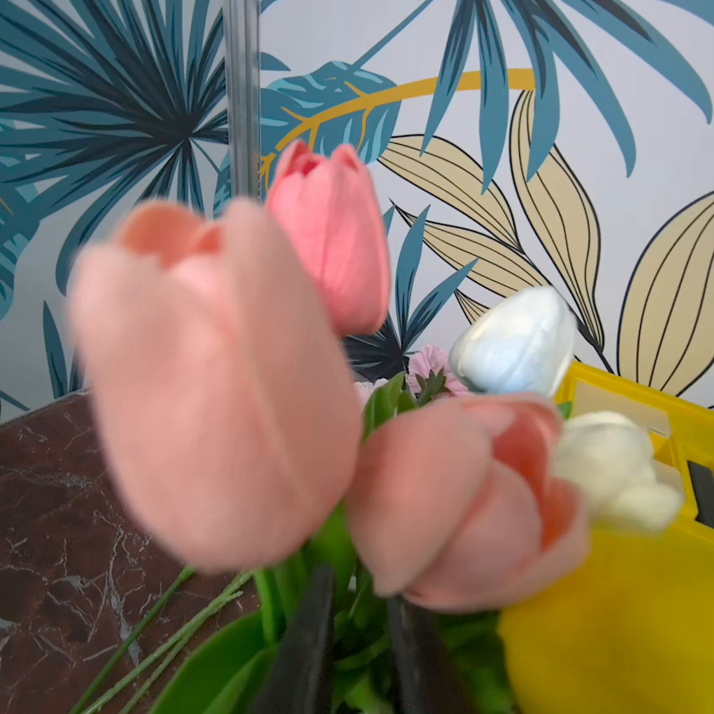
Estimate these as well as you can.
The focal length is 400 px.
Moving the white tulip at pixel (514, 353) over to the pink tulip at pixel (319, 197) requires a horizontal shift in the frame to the left.
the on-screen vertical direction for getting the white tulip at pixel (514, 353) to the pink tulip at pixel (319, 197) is up
